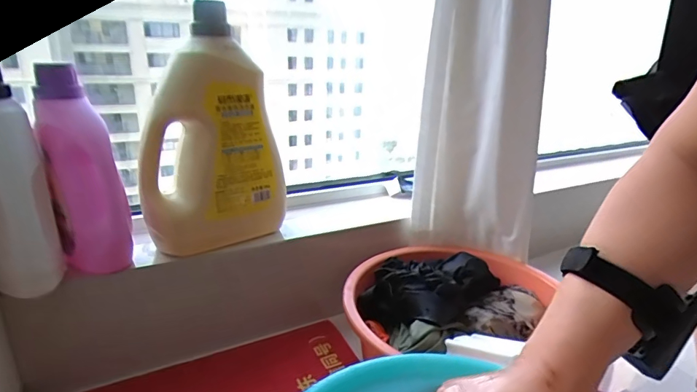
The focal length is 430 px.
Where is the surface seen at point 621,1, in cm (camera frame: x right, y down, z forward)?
(63.6, -45.4, 100.0)

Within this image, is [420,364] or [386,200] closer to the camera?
[420,364]

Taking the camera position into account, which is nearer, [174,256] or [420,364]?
[420,364]

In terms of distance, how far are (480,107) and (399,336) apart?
40.8 cm

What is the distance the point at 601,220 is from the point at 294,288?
0.596 meters

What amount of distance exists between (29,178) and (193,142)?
0.636 ft

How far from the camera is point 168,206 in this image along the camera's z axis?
2.010 ft

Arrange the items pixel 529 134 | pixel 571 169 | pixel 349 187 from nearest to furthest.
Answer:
pixel 529 134, pixel 349 187, pixel 571 169

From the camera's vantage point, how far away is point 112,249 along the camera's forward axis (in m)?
0.590

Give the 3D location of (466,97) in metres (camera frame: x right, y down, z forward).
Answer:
(0.205, -0.172, 0.750)

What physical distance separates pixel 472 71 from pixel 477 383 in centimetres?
56.6

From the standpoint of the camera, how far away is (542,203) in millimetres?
1087

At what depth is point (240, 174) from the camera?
66.4 cm

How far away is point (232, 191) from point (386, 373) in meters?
0.349

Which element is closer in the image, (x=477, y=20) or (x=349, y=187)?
(x=477, y=20)

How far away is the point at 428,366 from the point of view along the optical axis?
50.4 cm

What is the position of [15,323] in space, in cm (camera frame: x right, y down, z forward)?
(-44.2, 17.0, 57.1)

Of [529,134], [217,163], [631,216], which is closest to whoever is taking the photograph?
[631,216]

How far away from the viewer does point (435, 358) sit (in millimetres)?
506

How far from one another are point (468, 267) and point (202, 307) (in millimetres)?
457

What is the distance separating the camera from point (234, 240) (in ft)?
2.295

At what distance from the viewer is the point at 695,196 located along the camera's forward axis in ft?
1.003

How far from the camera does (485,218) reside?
2.612 feet
